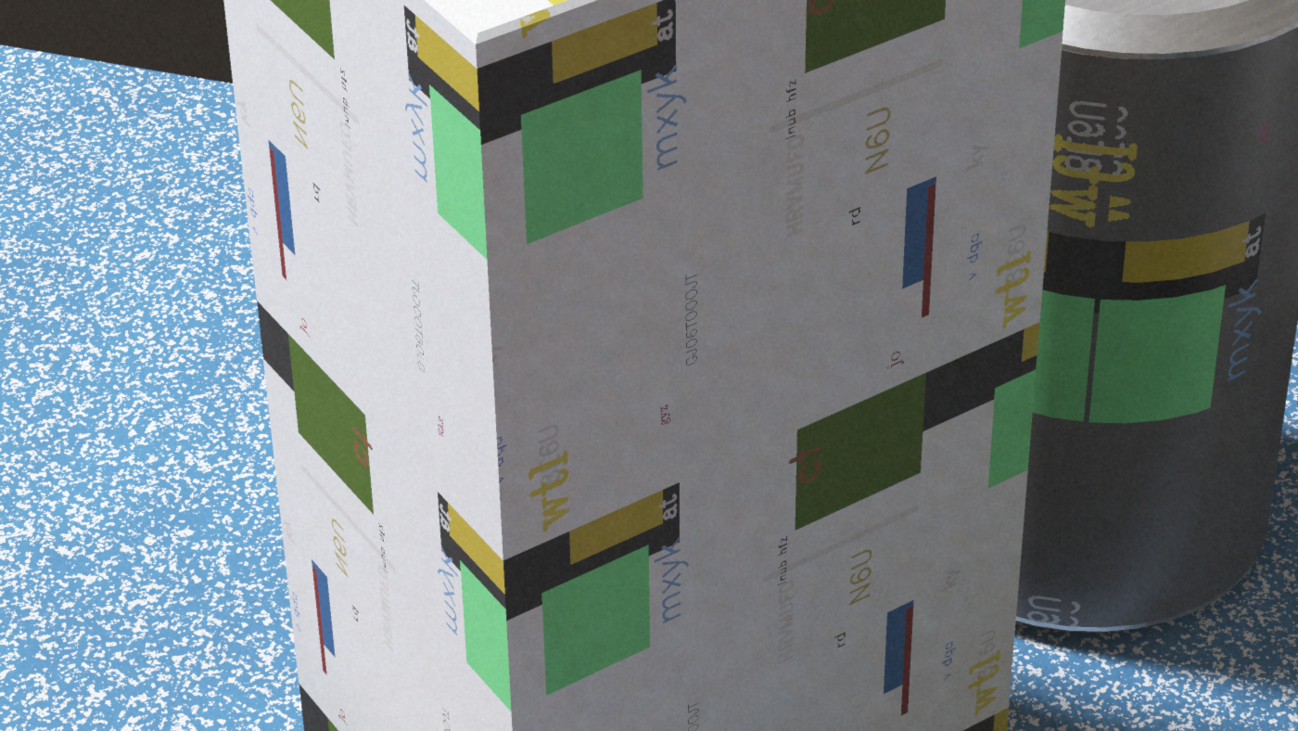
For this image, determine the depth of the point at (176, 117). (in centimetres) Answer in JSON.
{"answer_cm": 66.8}
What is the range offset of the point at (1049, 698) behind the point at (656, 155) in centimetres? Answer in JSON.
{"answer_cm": 15.1}
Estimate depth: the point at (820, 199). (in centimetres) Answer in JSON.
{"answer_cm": 40.1}
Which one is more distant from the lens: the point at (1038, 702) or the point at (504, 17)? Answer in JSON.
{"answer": "point at (1038, 702)"}
